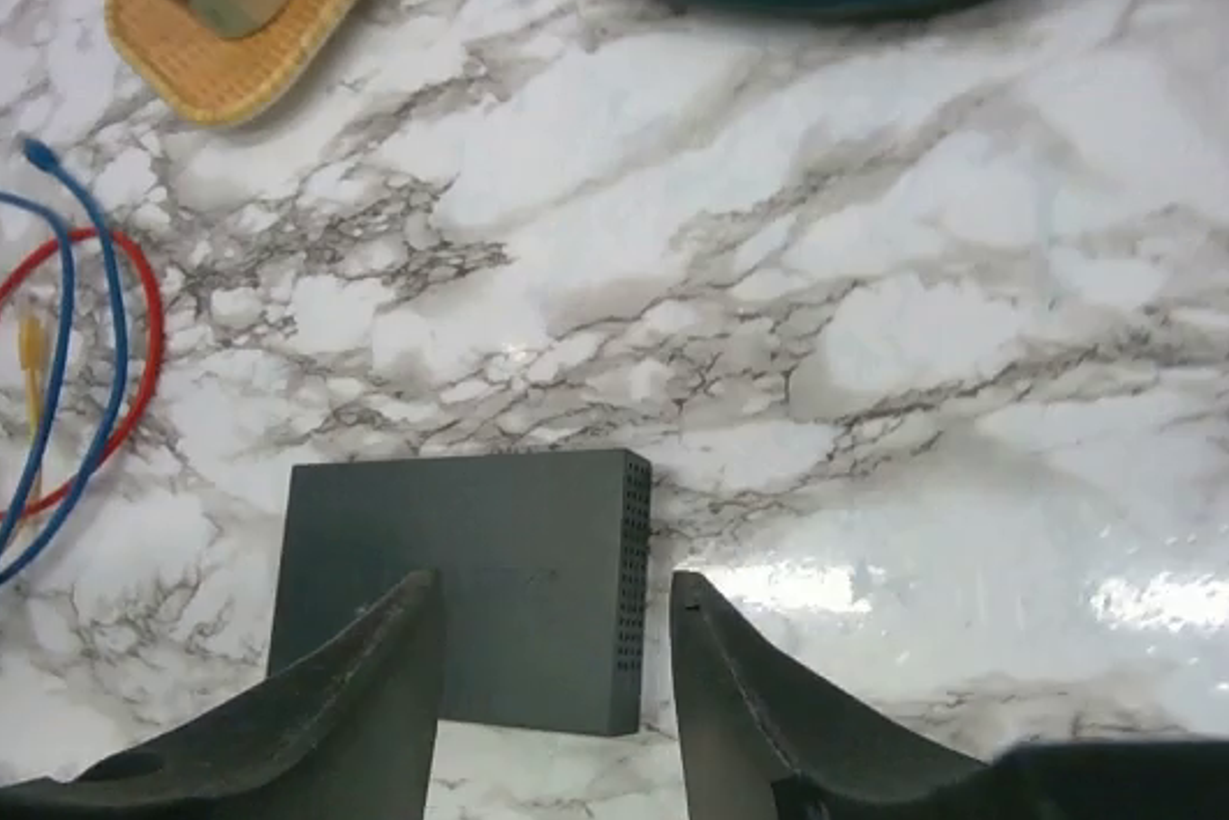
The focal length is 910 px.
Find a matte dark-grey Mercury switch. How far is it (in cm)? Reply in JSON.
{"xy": [535, 536], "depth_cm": 32.9}
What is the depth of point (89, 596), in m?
0.469
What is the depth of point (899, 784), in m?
0.066
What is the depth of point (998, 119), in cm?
31.2
